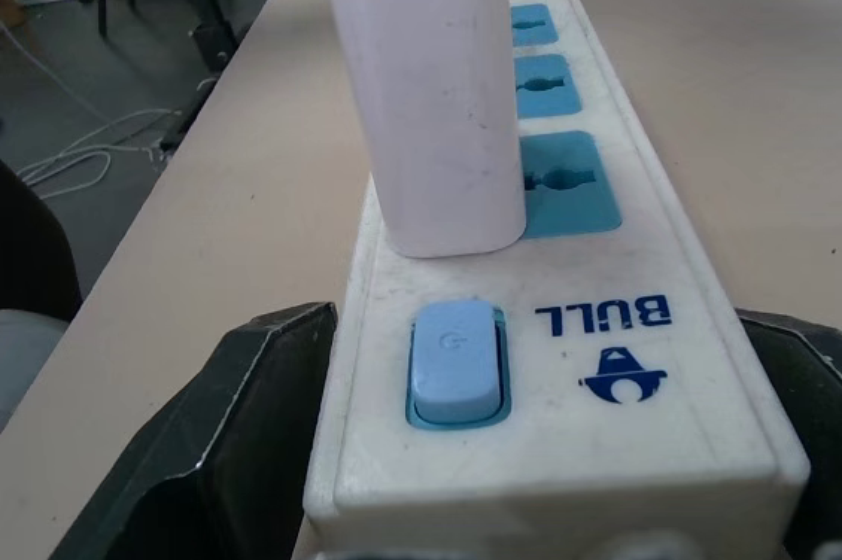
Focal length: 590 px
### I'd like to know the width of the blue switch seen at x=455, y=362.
1.1 centimetres

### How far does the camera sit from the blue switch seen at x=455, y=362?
7.2 centimetres

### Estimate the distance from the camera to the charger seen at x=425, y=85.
7.5 centimetres

